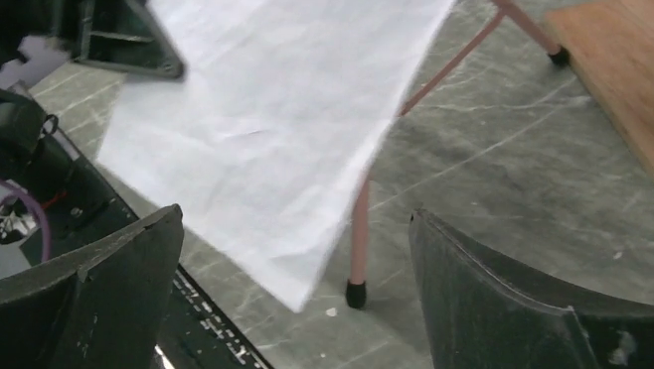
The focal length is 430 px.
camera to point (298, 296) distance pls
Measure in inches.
10.7 in.
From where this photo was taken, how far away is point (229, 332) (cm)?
42.7 cm.
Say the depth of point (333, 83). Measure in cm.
25.5 cm.
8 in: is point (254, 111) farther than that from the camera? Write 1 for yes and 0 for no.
1
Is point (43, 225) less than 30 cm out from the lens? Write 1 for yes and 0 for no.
0
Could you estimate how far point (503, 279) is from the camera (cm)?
8.6 cm.
